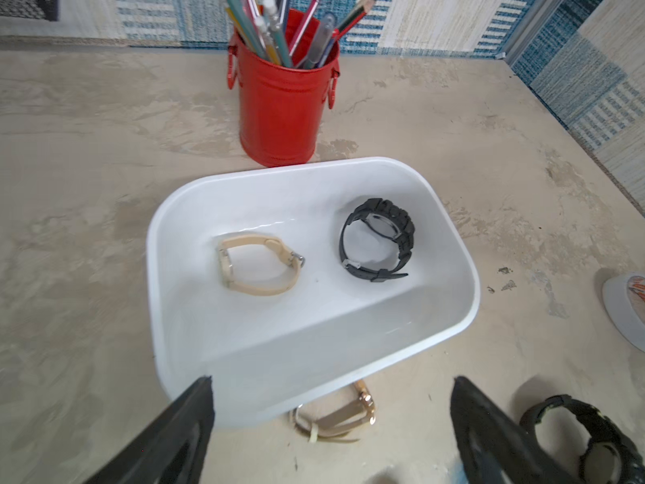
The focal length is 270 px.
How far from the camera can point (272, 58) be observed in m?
0.220

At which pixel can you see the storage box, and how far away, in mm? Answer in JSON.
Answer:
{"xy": [294, 335], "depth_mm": 232}

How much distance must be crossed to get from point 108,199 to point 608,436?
47.4 cm

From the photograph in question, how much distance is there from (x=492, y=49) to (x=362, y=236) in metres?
0.572

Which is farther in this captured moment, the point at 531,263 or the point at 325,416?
the point at 531,263

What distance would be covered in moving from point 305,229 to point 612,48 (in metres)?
0.622

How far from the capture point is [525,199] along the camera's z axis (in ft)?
1.250

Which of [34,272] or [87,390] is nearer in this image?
[87,390]

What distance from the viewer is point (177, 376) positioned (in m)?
0.155

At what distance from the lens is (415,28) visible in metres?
0.476

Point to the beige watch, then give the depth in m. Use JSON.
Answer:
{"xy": [225, 268], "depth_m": 0.235}

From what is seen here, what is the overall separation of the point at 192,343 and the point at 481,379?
255 mm

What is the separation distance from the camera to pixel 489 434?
0.076 m

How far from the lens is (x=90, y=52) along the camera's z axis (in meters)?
0.330

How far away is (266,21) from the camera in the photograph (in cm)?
20.6

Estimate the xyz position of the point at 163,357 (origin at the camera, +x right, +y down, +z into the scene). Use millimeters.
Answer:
(-87, 59, 154)

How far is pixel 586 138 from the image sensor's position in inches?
19.66

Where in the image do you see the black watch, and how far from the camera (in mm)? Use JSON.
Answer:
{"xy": [395, 218], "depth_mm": 262}

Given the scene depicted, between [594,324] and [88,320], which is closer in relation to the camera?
[88,320]

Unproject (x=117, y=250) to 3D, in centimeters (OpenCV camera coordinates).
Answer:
(-17.3, 0.6, 23.7)
